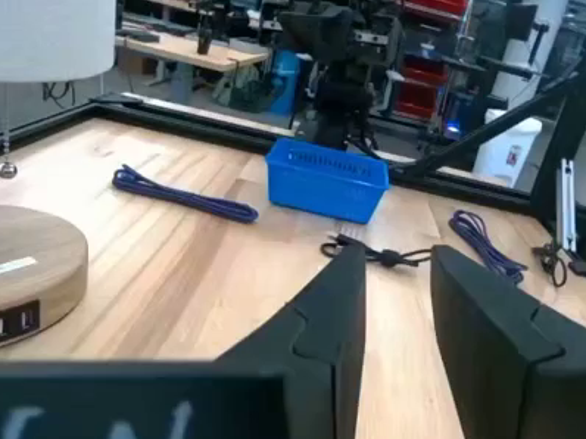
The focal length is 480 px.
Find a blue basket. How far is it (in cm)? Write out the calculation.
Pixel: (326, 181)
Edges: (269, 168), (382, 195)
Apparent size = √((382 - 269)² + (195 - 168)²) = 116 px
Physical size ≈ 13.8 cm
Depth = focal length × physical size / apparent size = 480 × 13.8 / 116 = 57.1 cm
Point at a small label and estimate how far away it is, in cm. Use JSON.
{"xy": [24, 262], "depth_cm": 32.3}
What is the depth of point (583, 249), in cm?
79.7
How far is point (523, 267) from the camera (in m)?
0.57
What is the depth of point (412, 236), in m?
0.61
